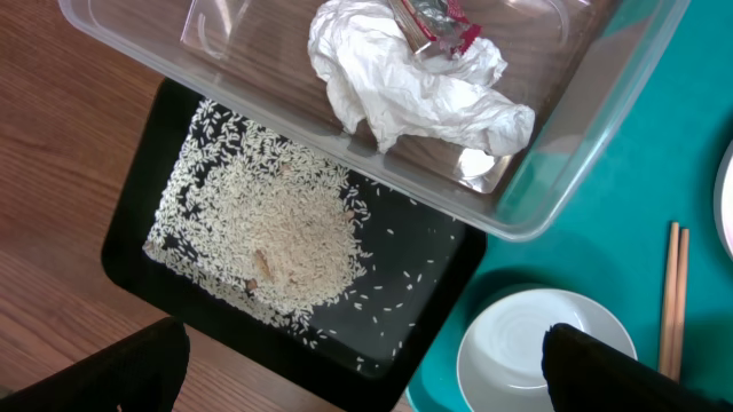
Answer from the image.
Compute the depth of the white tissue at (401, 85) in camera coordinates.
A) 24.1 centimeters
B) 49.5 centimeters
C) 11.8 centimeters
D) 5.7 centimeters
A) 24.1 centimeters
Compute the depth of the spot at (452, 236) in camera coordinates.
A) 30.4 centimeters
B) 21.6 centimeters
A) 30.4 centimeters
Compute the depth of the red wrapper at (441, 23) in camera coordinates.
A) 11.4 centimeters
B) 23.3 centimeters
B) 23.3 centimeters
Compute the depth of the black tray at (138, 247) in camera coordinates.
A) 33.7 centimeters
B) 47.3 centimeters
A) 33.7 centimeters
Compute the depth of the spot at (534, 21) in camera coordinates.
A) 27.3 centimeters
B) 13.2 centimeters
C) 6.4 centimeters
A) 27.3 centimeters
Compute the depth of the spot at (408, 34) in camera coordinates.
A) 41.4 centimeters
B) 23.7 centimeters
B) 23.7 centimeters
